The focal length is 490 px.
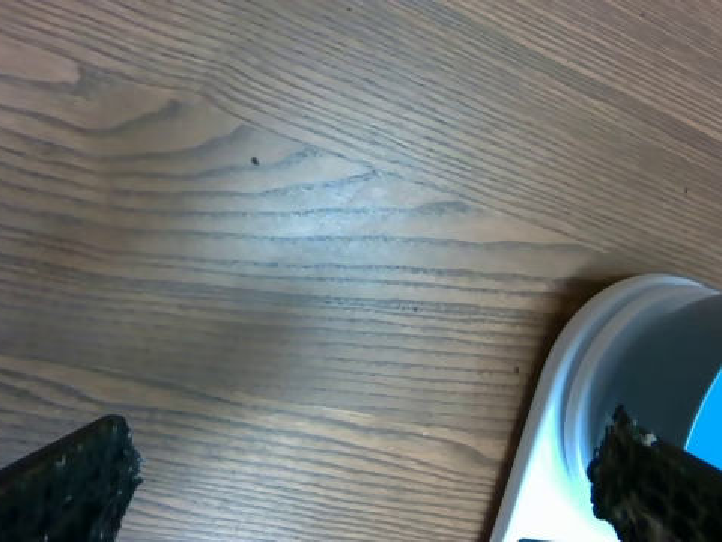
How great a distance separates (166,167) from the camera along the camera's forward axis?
0.21 meters

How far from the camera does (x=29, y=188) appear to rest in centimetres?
19.9

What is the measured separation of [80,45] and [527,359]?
0.26 m

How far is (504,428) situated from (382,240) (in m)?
0.13

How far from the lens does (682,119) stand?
0.29 meters

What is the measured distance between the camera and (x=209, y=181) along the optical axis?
21.8 centimetres

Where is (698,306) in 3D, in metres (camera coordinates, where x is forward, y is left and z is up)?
(0.223, -0.159, -0.017)

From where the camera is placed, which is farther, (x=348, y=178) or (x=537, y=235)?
(x=537, y=235)

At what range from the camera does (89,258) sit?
20.7 centimetres

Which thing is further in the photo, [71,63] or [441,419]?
[441,419]

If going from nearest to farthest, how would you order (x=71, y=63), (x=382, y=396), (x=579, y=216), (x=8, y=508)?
(x=8, y=508) → (x=71, y=63) → (x=382, y=396) → (x=579, y=216)

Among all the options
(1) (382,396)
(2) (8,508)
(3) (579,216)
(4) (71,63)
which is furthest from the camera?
(3) (579,216)

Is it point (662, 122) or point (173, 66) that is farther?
point (662, 122)

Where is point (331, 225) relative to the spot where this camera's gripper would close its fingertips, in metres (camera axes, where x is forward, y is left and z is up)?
(0.140, 0.016, 0.056)

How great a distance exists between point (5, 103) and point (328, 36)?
5.35 inches

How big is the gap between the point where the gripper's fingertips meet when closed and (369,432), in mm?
161

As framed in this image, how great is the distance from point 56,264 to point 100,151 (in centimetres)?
5.0

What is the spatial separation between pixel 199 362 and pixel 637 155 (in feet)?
0.88

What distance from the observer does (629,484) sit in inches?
3.45

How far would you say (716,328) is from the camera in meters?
0.19

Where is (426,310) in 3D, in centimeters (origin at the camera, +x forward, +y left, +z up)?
(25.2, -3.4, -2.1)

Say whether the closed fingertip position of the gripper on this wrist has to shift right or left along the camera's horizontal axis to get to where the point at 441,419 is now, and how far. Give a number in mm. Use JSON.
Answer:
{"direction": "right", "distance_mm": 41}

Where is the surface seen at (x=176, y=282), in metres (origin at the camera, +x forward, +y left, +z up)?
(0.217, 0.081, -0.005)

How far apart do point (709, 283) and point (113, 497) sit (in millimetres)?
351

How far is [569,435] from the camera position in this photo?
24.6cm

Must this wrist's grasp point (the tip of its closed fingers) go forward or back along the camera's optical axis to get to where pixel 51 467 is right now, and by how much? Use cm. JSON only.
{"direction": "back", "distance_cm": 2.1}

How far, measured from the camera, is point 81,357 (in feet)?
0.69
